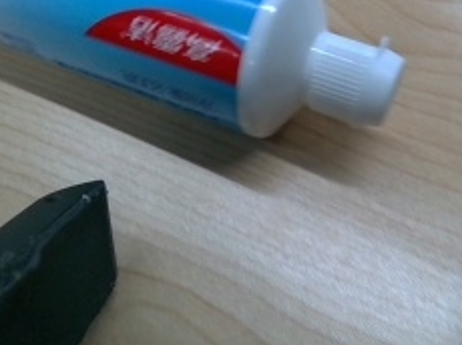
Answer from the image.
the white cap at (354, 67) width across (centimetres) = 1.8
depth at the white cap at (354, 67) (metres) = 0.089
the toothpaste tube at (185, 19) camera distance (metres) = 0.086
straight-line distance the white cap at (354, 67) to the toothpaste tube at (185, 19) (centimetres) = 3.5
